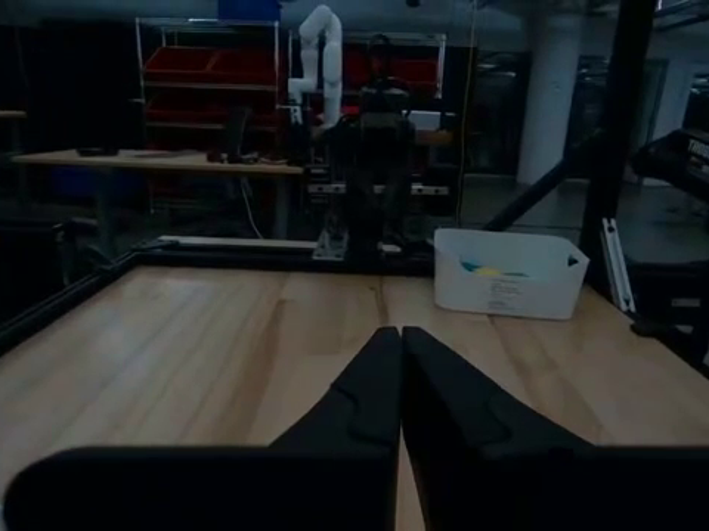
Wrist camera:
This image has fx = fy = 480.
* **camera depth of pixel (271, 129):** 3.596 meters
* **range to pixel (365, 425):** 0.062 meters
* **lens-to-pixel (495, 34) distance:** 4.573 meters
